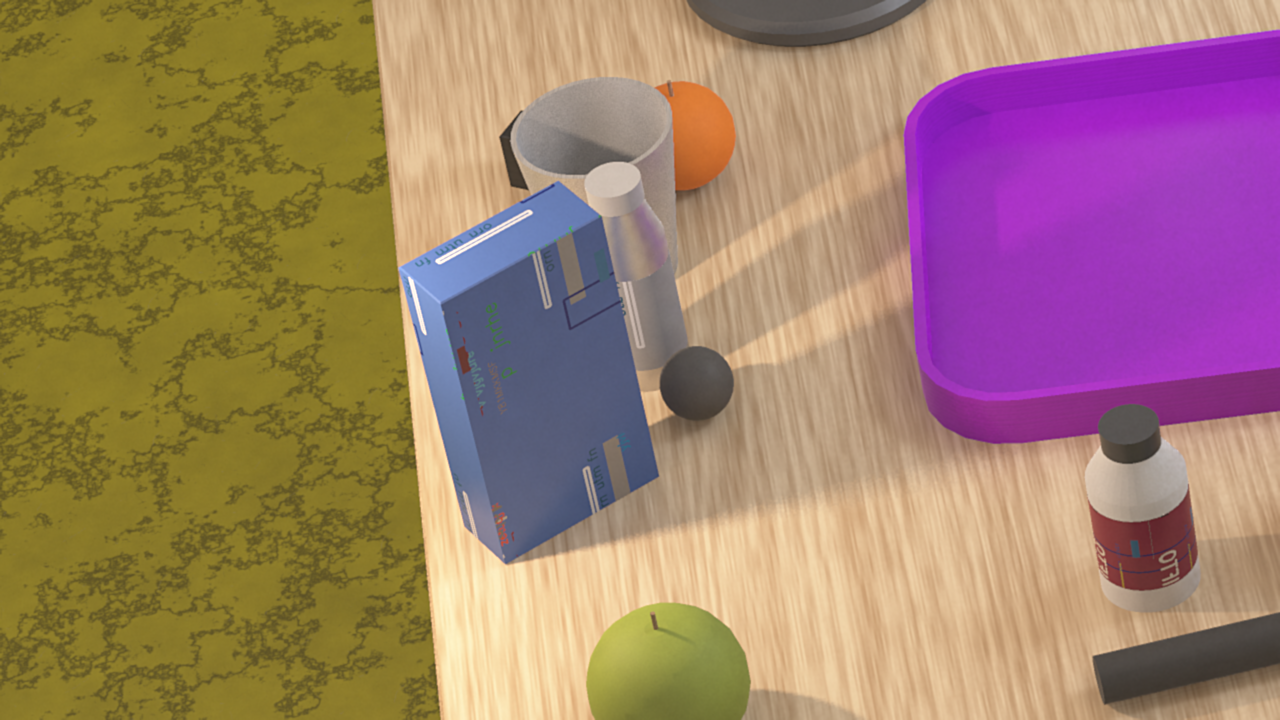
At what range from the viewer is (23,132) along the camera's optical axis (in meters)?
4.411

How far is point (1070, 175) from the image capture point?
9.714 feet

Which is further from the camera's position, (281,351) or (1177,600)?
(281,351)

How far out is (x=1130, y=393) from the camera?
277.9 centimetres

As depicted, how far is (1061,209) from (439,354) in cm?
40.5

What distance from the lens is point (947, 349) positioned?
2865mm

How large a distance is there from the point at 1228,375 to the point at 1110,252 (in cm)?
15.7

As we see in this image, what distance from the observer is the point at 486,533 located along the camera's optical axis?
9.178 ft

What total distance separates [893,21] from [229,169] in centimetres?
132.2

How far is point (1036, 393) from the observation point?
278.4cm

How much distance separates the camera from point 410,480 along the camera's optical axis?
157.12 inches

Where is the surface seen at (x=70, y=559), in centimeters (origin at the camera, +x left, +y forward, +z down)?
(42.4, 398.7, 14.8)

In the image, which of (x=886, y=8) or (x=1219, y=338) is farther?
(x=886, y=8)

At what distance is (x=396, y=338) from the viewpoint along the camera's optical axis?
4122 millimetres

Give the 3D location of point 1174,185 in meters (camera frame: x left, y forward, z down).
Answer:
(-0.293, 2.939, -0.096)

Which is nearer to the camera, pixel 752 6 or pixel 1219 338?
pixel 1219 338

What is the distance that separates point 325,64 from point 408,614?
27.23 inches
